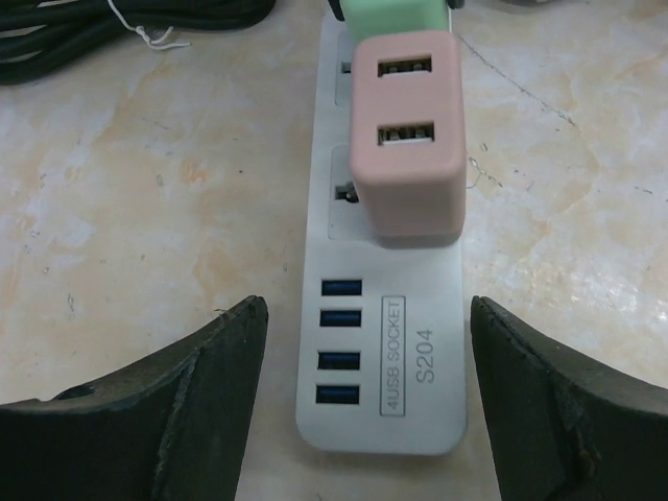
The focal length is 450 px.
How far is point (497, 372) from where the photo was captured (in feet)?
0.379

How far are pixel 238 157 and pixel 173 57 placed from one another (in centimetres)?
6.9

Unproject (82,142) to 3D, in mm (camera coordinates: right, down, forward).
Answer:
(-115, -50, 215)

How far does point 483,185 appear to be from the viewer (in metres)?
0.171

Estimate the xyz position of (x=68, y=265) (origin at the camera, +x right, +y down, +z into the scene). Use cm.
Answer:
(-11.0, 0.6, 19.5)

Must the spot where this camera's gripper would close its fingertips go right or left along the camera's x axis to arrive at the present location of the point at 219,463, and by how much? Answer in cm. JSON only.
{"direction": "left", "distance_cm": 3.7}

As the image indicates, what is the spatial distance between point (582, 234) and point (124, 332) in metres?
0.177

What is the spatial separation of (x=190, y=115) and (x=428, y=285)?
0.141 metres

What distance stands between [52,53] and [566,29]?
234 mm

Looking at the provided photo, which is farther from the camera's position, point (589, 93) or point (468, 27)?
point (468, 27)

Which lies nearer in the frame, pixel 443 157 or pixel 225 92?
pixel 443 157

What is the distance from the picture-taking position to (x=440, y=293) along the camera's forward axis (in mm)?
128

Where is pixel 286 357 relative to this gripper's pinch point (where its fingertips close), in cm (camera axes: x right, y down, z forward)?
(-2.8, 1.9, 1.6)

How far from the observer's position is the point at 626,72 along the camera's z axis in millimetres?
175

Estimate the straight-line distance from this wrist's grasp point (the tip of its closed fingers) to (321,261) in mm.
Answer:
23

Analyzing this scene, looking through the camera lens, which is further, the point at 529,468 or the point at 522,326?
the point at 522,326

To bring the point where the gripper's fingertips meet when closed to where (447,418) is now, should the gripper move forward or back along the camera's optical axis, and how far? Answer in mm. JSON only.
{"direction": "back", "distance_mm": 29}

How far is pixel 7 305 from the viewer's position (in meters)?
0.194

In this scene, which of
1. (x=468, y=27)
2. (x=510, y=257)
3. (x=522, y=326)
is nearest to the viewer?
(x=522, y=326)

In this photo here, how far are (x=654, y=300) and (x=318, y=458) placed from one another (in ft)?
0.416

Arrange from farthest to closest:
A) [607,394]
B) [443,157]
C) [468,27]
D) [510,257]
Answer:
[468,27] → [510,257] → [443,157] → [607,394]

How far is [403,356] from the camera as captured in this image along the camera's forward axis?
127 millimetres

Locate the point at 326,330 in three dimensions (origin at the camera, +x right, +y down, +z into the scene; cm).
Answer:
(-0.2, 2.4, 13.4)

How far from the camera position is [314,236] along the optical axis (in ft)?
0.470

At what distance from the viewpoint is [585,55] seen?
18.1 centimetres

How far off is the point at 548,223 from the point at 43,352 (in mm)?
201

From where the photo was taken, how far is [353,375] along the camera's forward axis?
12.9 centimetres
